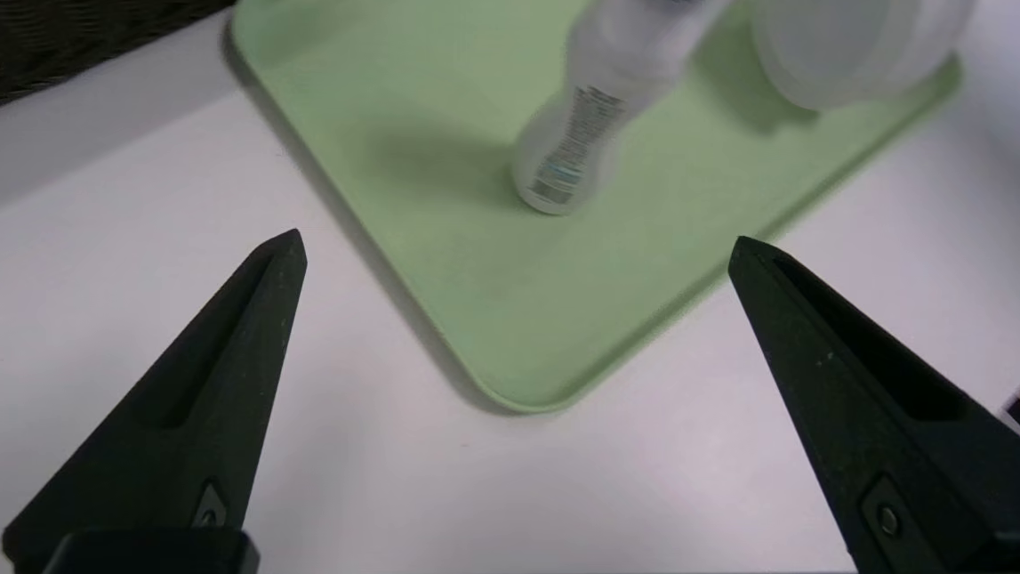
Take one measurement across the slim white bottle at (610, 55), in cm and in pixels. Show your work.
Actual size ≈ 4.0 cm
Edges: (573, 30), (666, 93)
Size in pixels = sqrt((666 - 573)^2 + (93 - 30)^2) = 112 px
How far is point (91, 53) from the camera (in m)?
0.276
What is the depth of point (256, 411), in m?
0.095
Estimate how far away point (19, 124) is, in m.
0.273
